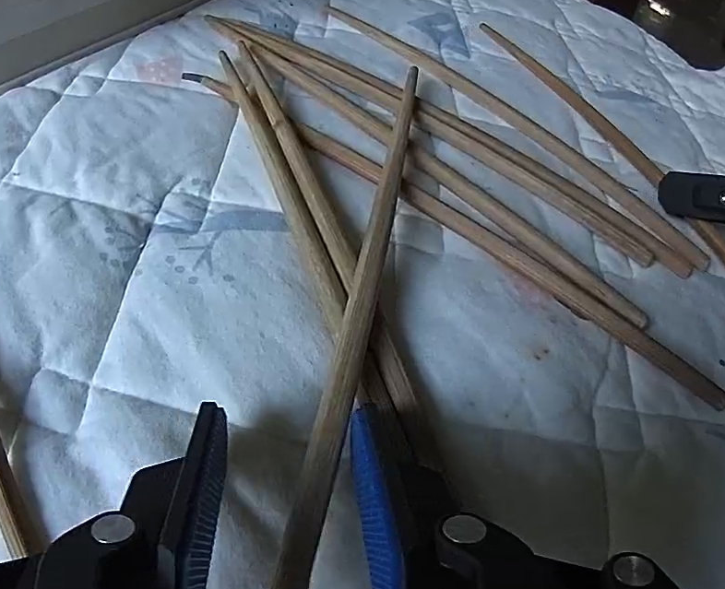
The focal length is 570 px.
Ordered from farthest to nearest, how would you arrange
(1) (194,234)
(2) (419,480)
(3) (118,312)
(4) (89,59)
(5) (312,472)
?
(4) (89,59) → (1) (194,234) → (3) (118,312) → (5) (312,472) → (2) (419,480)

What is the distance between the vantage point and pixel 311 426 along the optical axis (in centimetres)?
14.2

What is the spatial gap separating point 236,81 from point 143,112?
0.042 meters

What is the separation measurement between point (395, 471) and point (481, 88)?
22.0cm

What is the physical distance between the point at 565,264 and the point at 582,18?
29.5 cm

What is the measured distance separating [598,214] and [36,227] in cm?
21.0

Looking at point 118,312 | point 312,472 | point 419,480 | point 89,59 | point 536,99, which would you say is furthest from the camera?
point 536,99

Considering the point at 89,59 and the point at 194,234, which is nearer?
the point at 194,234

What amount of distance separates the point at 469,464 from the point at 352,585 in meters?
0.044

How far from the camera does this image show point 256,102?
219 mm

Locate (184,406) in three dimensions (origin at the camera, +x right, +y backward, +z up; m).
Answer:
(-0.045, -0.138, -0.029)

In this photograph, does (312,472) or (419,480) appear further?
(312,472)

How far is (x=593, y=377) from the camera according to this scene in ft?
0.551

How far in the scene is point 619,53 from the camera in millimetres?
350

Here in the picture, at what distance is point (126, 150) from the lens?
19.5cm

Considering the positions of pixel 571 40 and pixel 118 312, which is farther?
pixel 571 40

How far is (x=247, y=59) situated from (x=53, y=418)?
17.7 cm

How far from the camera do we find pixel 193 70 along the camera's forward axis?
0.237 metres

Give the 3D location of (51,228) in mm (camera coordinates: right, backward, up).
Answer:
(-101, -165, 22)

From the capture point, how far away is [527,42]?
0.325 m

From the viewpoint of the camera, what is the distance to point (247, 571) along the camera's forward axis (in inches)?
4.55

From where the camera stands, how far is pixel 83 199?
176 millimetres

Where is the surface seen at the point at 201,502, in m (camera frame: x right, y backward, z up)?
(-0.026, -0.087, -0.035)
